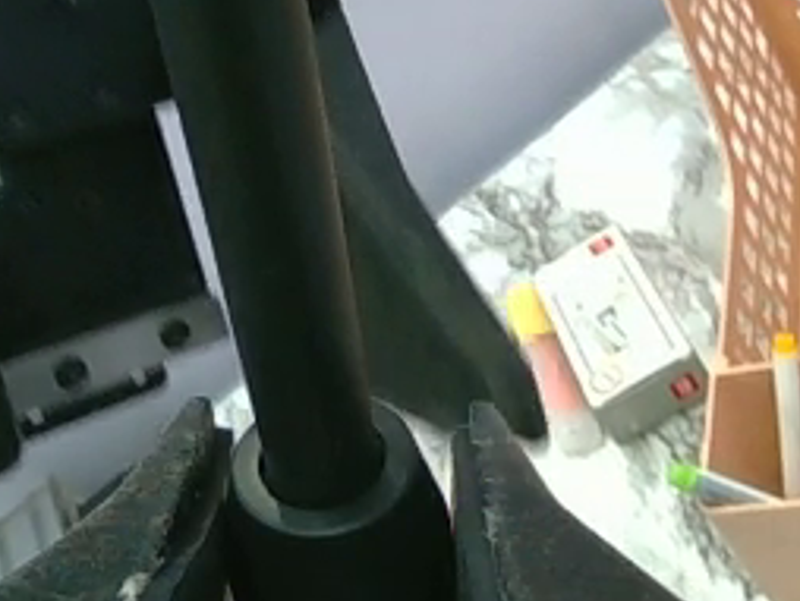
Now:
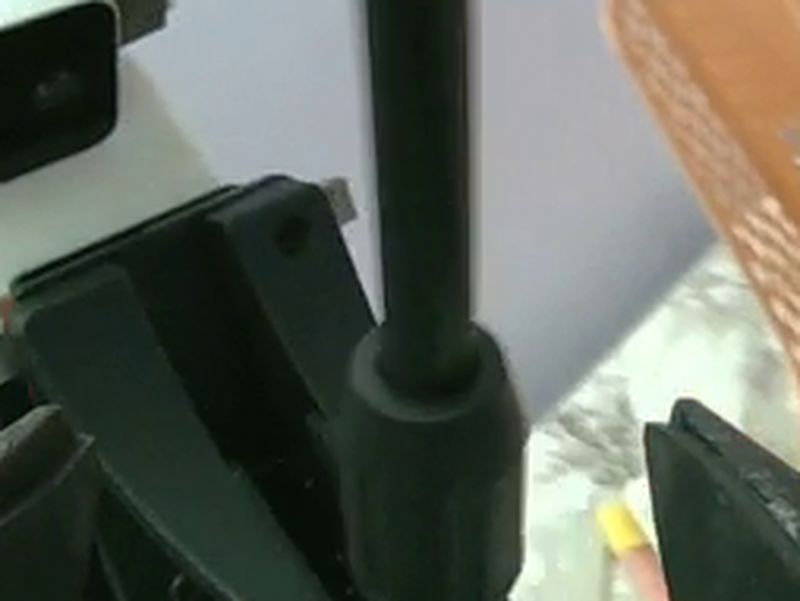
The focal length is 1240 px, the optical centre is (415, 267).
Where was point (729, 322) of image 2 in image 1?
[670, 108]
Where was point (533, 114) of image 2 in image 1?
out of view
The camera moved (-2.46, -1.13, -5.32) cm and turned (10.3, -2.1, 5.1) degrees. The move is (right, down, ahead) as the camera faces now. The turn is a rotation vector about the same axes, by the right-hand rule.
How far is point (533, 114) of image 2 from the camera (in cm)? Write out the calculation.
Same point in image 1: out of view, so can't triangulate
Estimated depth ≈ 85.5 cm
